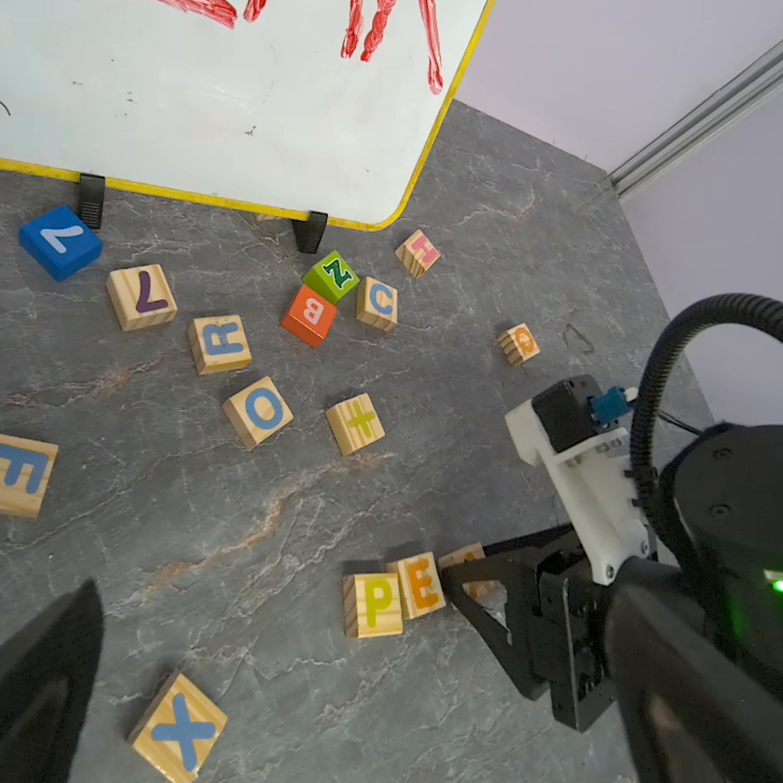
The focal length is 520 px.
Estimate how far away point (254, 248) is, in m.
0.38
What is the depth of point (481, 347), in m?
0.47
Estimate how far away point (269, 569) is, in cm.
29.1
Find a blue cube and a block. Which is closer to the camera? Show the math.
Blue cube: at (58, 236), depth ≈ 28.9 cm
Block: at (11, 465), depth ≈ 23.5 cm
Depths: 23.5 < 28.9
Closer to the camera: block
